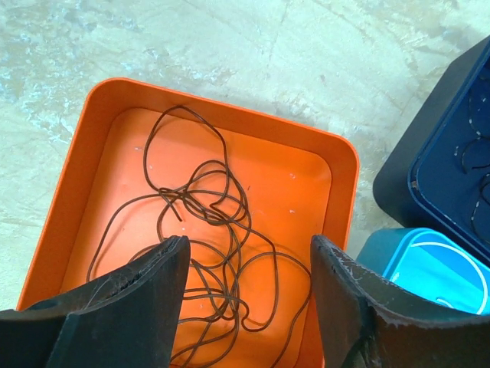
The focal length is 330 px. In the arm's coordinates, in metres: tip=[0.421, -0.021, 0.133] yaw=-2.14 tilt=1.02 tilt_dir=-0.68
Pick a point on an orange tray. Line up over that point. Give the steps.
Orange tray: pixel (58, 208)
Where the gripper would land: (229, 244)
Gap right in the picture ≈ -0.107 m
Gap up in the picture ≈ 0.021 m
Picture right, in the arm's axes = (cos(yaw), sin(yaw)) = (cos(-2.14), sin(-2.14)) = (-0.539, -0.842)
Picture up, in the arm's axes = (-sin(yaw), cos(yaw)) = (0.842, -0.539)
Move = gap right × picture right + gap up × picture up = -0.107 × (-0.539, -0.842) + 0.021 × (0.842, -0.539) = (0.075, 0.079) m
Goal = tip + move = (0.421, -0.021) + (0.075, 0.079) = (0.496, 0.058) m
Distance to move = √(0.075² + 0.079²) = 0.109 m
Lined up before moving (within 0.02 m)? 0.109 ≥ 0.02, so no
